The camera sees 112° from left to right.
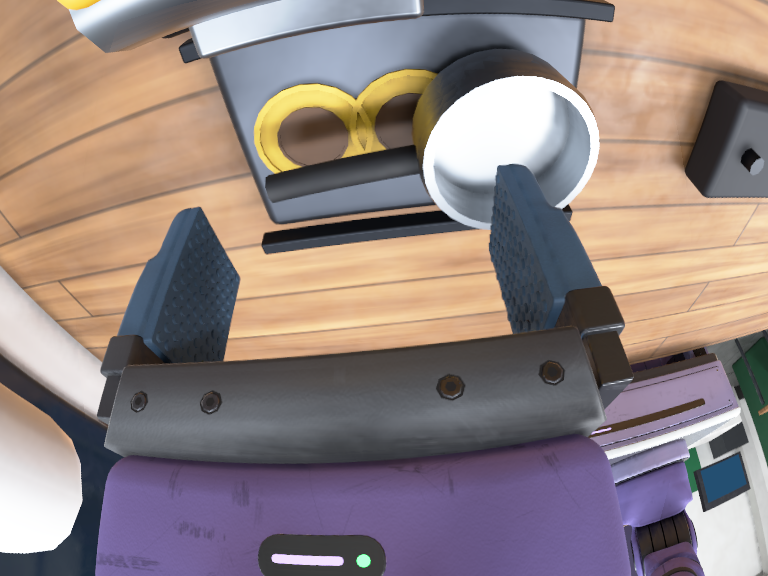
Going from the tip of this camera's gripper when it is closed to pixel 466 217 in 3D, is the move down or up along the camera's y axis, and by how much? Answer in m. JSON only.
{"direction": "up", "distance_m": 0.023}

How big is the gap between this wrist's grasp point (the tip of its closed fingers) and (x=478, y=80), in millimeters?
106

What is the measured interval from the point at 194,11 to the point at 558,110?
21.7 centimetres

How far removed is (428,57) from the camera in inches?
8.12

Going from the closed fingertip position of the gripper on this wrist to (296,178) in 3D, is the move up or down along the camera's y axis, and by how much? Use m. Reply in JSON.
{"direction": "up", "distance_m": 0.043}

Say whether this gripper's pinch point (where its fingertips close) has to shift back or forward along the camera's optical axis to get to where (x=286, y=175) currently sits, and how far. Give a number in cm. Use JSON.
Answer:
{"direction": "forward", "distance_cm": 9.1}

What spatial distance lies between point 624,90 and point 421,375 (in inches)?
12.19

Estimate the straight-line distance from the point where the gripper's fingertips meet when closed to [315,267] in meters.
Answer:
0.271

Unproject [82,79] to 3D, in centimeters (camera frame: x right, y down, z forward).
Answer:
(-23.0, -15.9, 20.7)

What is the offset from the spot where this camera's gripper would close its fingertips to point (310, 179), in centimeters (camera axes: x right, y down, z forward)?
(-3.2, -4.2, 8.9)

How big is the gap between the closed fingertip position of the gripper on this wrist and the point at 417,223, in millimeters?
168

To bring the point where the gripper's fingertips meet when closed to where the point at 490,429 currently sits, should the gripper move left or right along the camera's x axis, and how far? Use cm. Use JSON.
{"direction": "right", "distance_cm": 2.8}

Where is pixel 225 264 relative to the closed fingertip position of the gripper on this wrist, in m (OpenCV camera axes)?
(-0.046, 0.012, 0.004)

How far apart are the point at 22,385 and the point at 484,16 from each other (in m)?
0.626

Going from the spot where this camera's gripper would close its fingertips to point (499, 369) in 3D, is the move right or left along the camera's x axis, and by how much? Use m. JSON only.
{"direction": "right", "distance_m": 0.030}

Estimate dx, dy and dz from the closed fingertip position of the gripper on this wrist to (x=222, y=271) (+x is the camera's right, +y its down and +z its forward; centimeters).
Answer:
(-4.6, 1.5, 0.1)

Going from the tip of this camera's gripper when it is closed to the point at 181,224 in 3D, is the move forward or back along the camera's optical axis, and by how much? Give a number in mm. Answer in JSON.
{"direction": "back", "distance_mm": 18}

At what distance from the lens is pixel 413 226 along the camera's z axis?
291 mm

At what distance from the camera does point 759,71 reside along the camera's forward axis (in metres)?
0.202

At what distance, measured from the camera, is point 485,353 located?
0.066m
